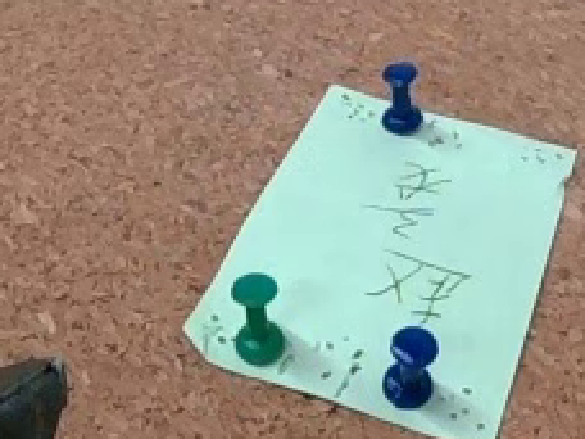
Input: position of the small dark pushpin wrt camera, x right, y down, z forward, units centimeters?
Output: (1.5, 1.3, 15.0)
Input: Where would the pale green paper note be in the camera's coordinate system (x right, y down, z forward)? Give x, y, z in centimeters.
Output: (1.4, -1.2, 17.6)
Input: Where would the blue pin be in the camera's coordinate system (x right, y down, z forward)? Give x, y, z in centimeters.
Output: (1.9, -3.5, 19.6)
